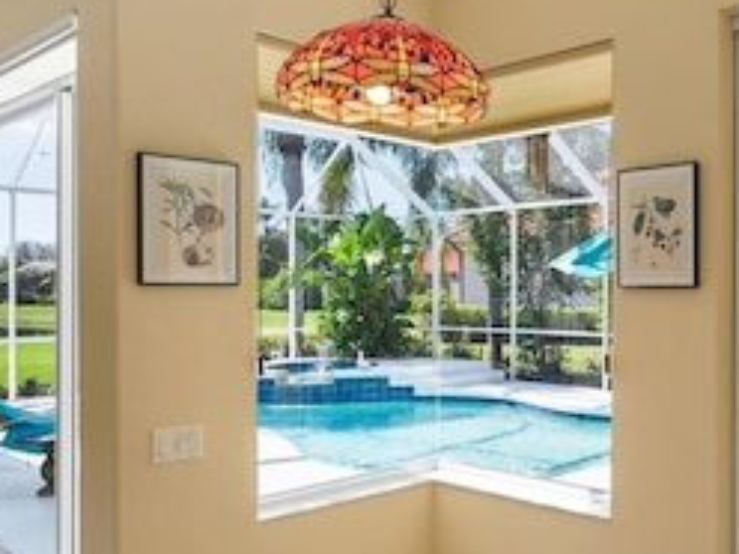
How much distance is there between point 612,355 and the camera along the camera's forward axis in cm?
287

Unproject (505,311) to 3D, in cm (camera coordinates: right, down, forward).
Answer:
(68, 17, 381)

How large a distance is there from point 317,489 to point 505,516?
2.56 feet

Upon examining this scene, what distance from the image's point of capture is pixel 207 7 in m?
3.09

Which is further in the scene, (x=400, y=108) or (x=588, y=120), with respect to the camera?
(x=588, y=120)

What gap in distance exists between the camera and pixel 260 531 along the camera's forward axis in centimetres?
315

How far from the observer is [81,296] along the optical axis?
3.09 metres

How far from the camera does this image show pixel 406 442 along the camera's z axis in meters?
3.75

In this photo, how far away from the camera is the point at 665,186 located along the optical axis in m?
2.63

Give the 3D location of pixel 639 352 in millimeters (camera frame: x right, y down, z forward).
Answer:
(998, 282, 2750)

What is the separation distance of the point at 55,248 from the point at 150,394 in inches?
68.7

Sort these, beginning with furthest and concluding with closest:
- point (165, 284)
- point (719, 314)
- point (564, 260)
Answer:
1. point (564, 260)
2. point (165, 284)
3. point (719, 314)

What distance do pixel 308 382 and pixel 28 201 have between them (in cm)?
203

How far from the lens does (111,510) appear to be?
9.42 feet

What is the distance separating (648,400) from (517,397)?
1029 mm

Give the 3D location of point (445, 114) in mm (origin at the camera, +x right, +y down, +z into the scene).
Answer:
(202, -395, 1954)

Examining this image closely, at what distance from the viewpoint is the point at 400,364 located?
388 centimetres

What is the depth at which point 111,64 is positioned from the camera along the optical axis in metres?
2.90

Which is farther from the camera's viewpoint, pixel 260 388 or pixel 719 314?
pixel 260 388

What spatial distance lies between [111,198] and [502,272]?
5.62ft

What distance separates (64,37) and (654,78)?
2.13 m

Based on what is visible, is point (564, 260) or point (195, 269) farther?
point (564, 260)

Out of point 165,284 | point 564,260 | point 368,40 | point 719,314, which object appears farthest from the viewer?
point 564,260
